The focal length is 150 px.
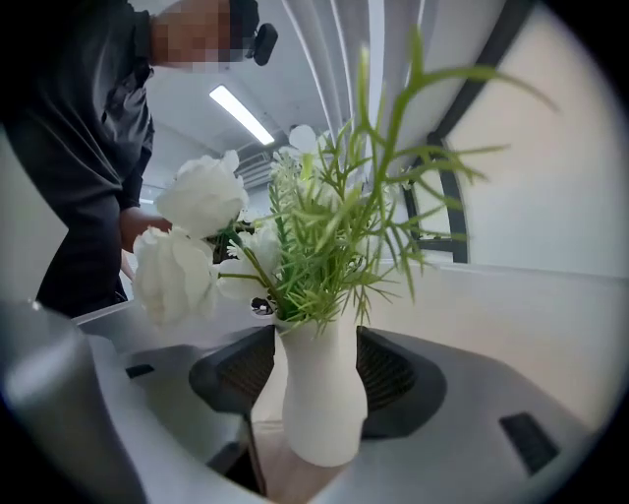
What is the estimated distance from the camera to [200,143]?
1971mm

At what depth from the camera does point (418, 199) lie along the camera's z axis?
4.463 feet

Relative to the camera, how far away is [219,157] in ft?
7.88

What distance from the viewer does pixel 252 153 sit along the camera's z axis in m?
2.53

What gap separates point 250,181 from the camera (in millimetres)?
2962

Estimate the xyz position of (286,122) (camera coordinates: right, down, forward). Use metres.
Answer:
(-0.457, -2.220, 1.972)

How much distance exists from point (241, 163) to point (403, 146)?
289.0 cm

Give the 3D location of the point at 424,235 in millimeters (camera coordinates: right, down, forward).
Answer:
(1231, -224, 1436)

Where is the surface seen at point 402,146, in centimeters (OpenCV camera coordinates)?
(73.8, -91.4, 96.7)

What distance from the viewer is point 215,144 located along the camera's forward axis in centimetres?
208.6

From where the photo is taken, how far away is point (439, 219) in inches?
42.23

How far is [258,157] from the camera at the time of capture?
97.57 inches

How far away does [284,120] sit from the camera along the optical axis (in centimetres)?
192.8
